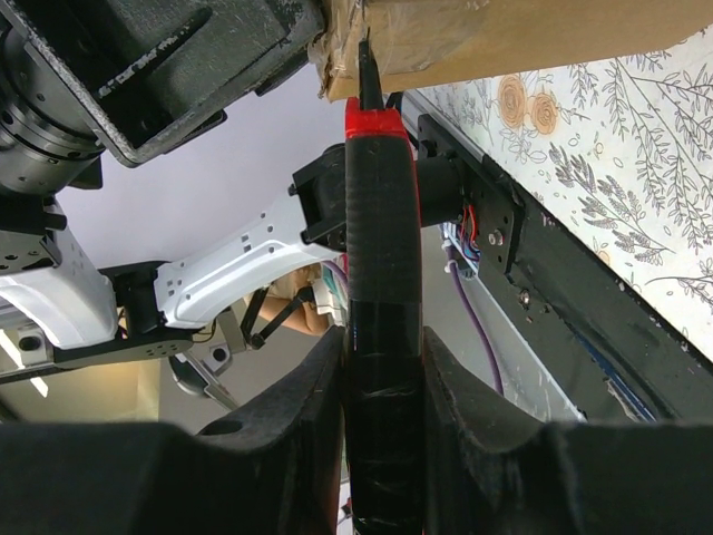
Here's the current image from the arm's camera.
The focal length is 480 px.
Q1. The red-collared cutter at (381, 223): less than 23 cm from camera? Yes or no?
A1. Yes

Q2. The spot at (291, 161): less than 40 cm from camera? Yes or no?
A2. No

Q3. The spot at (640, 382): less than 16 cm from camera? Yes or no?
A3. No

